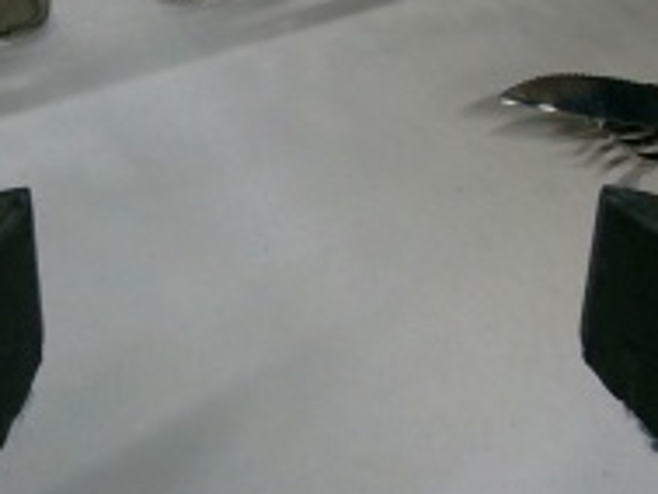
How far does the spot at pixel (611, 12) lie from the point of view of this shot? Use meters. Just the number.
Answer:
0.300
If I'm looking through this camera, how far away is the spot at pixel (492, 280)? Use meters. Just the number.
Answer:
0.194
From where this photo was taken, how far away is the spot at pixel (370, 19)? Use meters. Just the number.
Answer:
0.246
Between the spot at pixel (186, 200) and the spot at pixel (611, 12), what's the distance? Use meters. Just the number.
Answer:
0.205
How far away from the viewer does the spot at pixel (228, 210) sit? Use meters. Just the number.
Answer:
0.180
